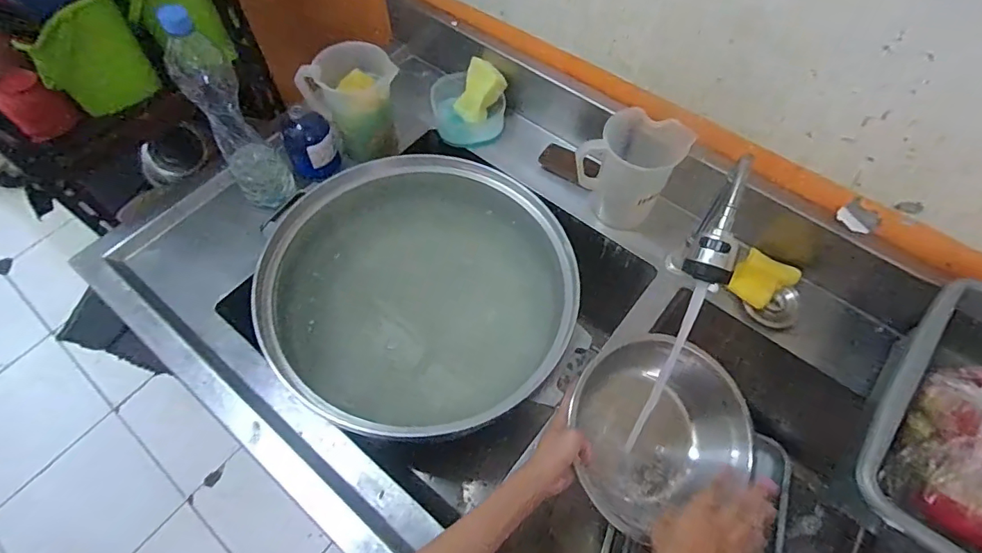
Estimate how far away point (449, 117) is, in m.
0.88
